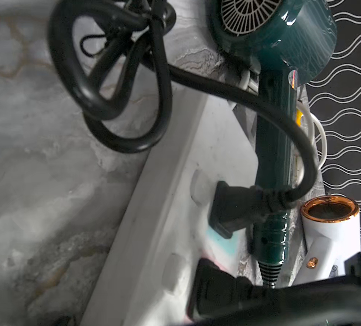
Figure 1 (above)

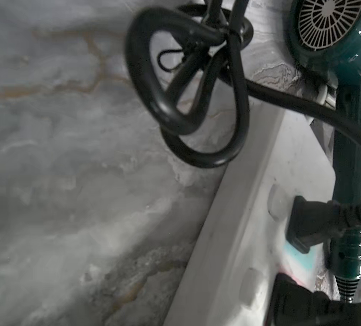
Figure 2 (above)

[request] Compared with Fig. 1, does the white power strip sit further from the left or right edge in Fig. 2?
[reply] Left.
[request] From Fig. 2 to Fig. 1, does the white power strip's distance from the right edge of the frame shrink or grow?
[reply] Grow.
